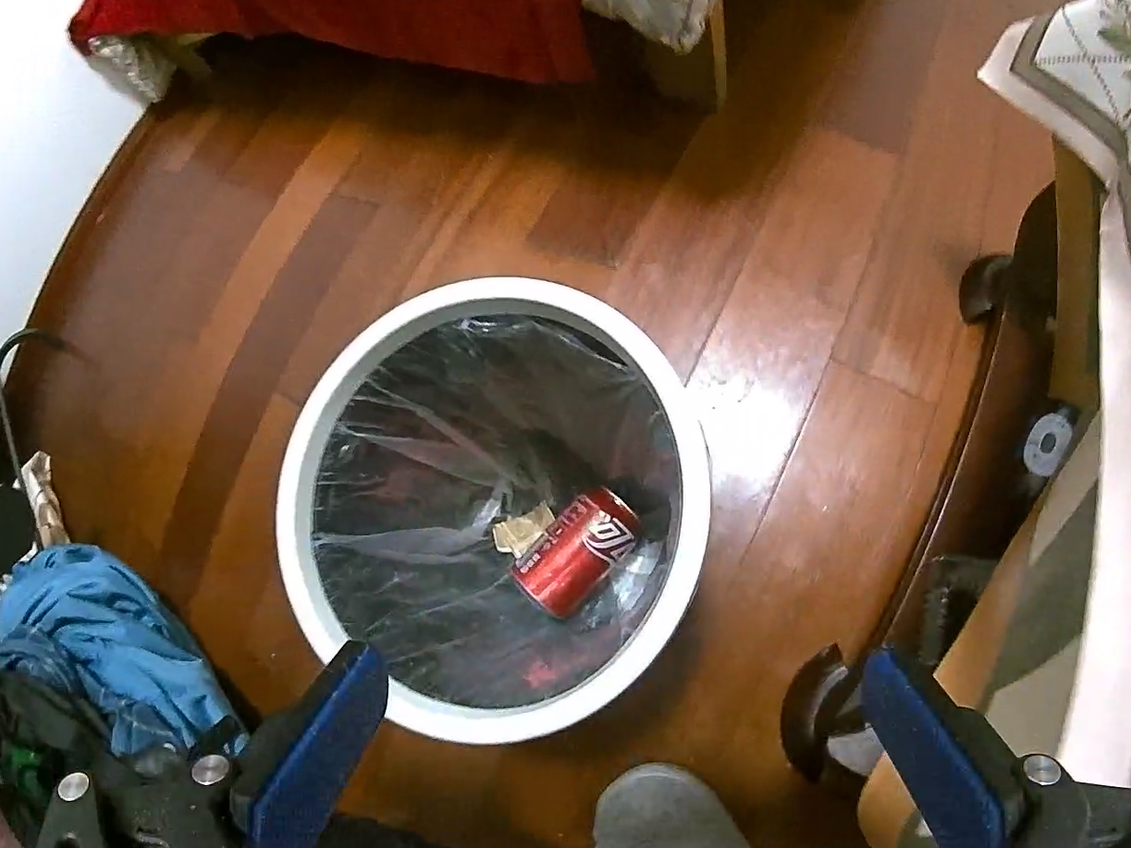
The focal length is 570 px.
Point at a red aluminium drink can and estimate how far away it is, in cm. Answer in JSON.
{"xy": [579, 551], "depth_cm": 46.3}
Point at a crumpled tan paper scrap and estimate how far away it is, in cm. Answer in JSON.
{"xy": [521, 533], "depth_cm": 51.8}
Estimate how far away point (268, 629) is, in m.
0.583
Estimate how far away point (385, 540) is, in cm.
37.0
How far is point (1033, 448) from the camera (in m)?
0.390
